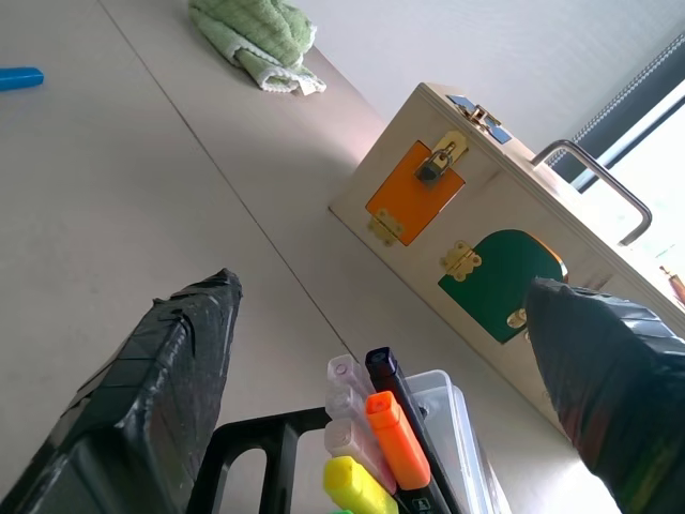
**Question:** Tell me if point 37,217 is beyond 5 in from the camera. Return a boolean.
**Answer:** True

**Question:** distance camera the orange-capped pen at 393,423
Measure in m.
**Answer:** 0.104 m.

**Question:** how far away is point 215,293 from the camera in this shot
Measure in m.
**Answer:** 0.086 m.

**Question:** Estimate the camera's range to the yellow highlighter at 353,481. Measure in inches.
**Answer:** 3.8 in.

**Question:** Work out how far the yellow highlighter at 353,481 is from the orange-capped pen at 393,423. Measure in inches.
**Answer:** 0.6 in.

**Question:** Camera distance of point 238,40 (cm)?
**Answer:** 42.8 cm.

